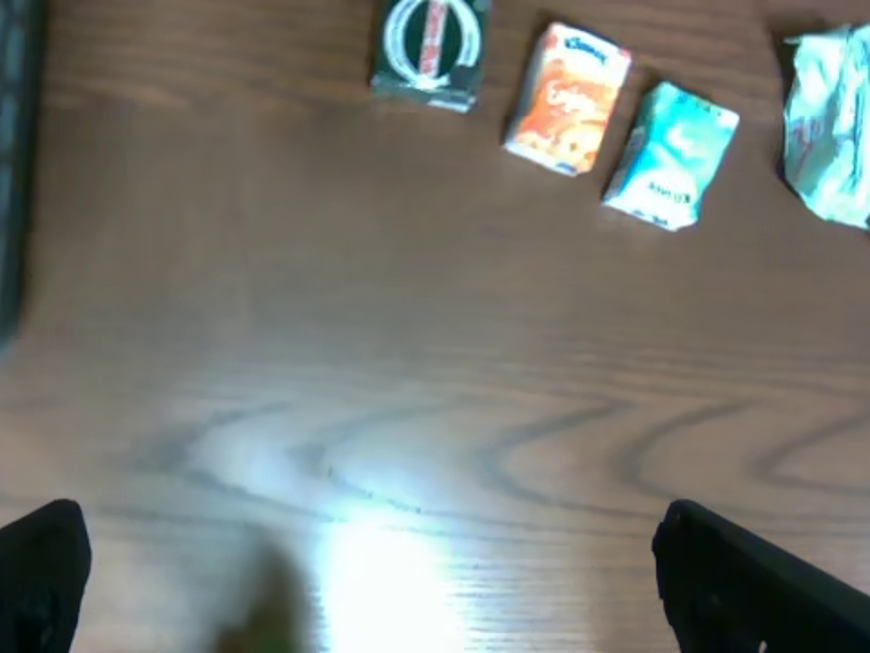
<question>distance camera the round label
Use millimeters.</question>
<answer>338 millimetres</answer>
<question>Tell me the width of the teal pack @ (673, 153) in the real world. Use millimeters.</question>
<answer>55 millimetres</answer>
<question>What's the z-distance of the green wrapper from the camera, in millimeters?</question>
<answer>350 millimetres</answer>
